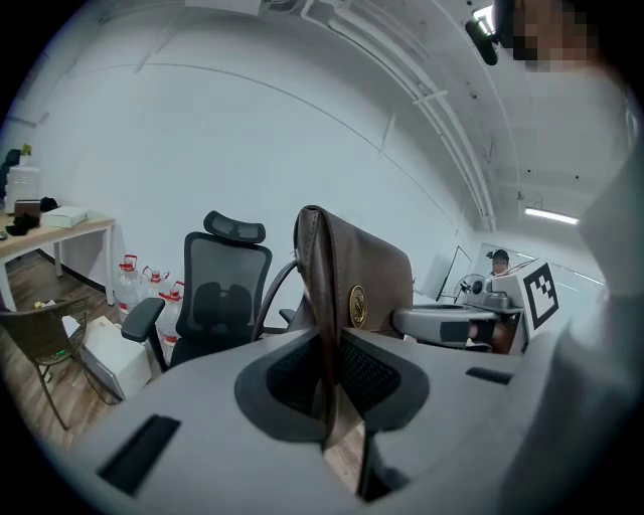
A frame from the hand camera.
**Depth of the spot at (404, 265) from the viewer in cm? Answer in a sentence.**
The depth is 15.8 centimetres.

**Any idea how far the spot at (404, 265) is from the spot at (188, 231) in cm? Tell me briefly.**
~131.3 centimetres

**From the camera, how far is the spot at (340, 143) in cm? Tell me briefly.**
Estimated at 117.6 centimetres.

**Is the spot at (188, 231) nearer to the camera than the spot at (386, 157), or the other way round? Answer in a sentence.**
The spot at (188, 231) sits closer.

**what is distance between the spot at (386, 224) and the spot at (386, 157)
Report lengths in cm. Answer in a sentence.**
They're about 74.7 centimetres apart.

**How distant is the spot at (383, 127) from the spot at (340, 143) in cm? Tell me briefly.**
Just about 64.0 centimetres.

**what depth is the spot at (386, 224) at
Report lengths in cm. Tell me briefly.**
Somewhere near 162.3 centimetres.

